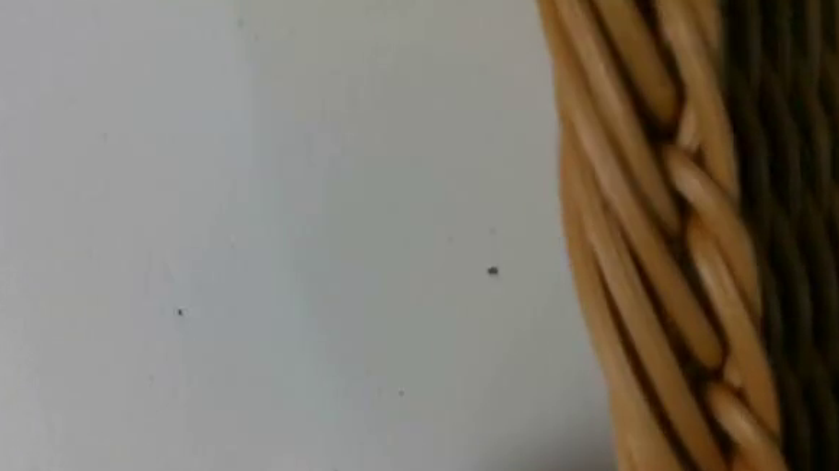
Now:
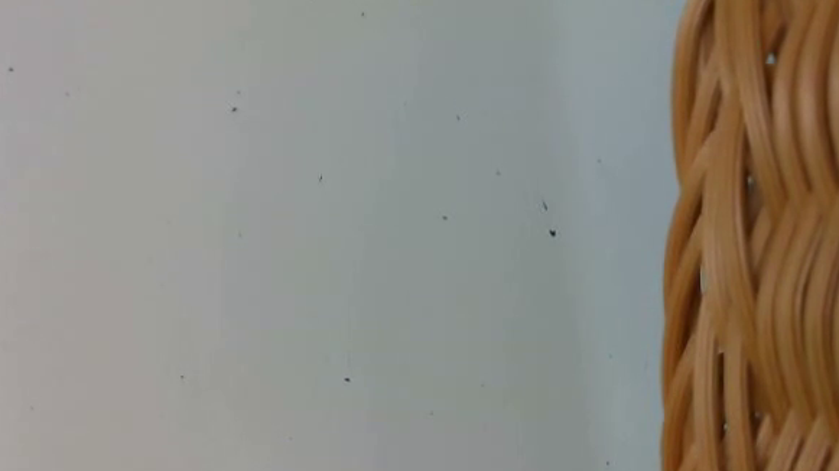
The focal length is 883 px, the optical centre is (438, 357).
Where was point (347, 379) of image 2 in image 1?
[497, 269]
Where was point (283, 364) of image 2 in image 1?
[370, 260]
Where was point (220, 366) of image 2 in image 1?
[249, 280]
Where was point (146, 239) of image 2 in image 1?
[63, 52]
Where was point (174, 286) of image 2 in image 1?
[133, 139]
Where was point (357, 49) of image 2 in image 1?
out of view
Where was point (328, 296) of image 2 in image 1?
[438, 113]
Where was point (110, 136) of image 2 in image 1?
out of view
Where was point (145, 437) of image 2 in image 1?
[132, 431]
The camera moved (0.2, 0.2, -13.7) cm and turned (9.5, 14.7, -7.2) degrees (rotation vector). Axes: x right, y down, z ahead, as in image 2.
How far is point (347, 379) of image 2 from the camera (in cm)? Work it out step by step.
Match in image 1: (497, 269)
Lens distortion: small
Corrected for the turn = (497, 269) rotated by (-9.5, -14.7, 7.2) degrees = (270, 410)
Parallax in x = 270 - 347 = -77 px
Pixels from centre = 270 - 438 = -168 px
Depth = (focal length * move right - pixels from centre * move ahead) / parallax = (883 * 0.2 - (-168) * (-13.7)) / (-77) = (176.6 - 2301.6) / (-77) = -2125 / (-77) = 27.6 cm
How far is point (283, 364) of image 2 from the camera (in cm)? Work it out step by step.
Match in image 1: (370, 260)
Lens distortion: small
Corrected for the turn = (370, 260) rotated by (-9.5, -14.7, 7.2) degrees = (138, 383)
Parallax in x = 138 - 283 = -145 px
Pixels from centre = 138 - 438 = -300 px
Depth = (focal length * move right - pixels from centre * move ahead) / parallax = (883 * 0.2 - (-300) * (-13.7)) / (-145) = (176.6 - 4110) / (-145) = -3933.4 / (-145) = 27.1 cm
